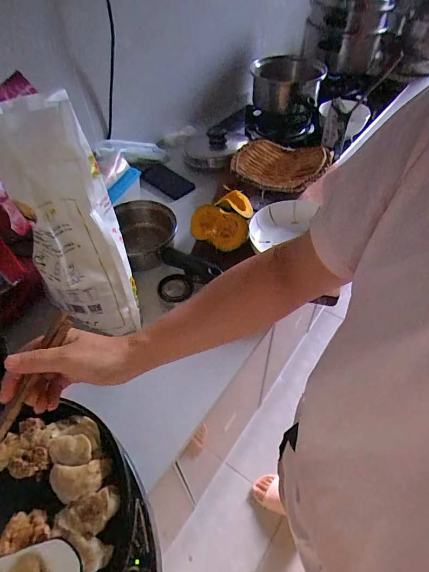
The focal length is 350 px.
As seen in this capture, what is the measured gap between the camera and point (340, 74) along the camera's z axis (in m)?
1.25

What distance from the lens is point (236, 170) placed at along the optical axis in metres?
0.87

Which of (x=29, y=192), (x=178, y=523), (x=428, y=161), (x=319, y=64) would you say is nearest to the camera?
(x=428, y=161)

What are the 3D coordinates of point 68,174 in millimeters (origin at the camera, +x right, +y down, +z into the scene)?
(-191, -147, 455)

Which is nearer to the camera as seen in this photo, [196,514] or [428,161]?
[428,161]

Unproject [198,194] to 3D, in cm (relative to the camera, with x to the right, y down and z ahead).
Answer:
(-4.2, -23.6, 89.9)

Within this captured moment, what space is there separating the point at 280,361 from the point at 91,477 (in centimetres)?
101.5

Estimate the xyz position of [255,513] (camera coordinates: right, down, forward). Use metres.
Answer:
(0.133, 0.741, 1.135)

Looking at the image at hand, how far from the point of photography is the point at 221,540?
107.8 cm

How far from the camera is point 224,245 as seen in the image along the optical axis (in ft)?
2.20

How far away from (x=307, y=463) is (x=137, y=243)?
606mm

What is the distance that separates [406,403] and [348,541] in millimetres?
172

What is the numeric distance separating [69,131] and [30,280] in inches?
13.38

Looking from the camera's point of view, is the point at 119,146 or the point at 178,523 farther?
the point at 178,523

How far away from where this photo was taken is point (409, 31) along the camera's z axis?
51.95 inches

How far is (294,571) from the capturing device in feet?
3.55

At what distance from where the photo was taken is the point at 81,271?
52.6 centimetres

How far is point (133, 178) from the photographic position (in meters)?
0.82

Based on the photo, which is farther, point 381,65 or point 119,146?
point 381,65

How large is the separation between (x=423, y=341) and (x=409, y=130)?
0.13 metres

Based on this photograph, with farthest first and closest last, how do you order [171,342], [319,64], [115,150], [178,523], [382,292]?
[319,64] → [178,523] → [115,150] → [171,342] → [382,292]

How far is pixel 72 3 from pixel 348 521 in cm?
81.9

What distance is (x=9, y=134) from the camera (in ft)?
1.31
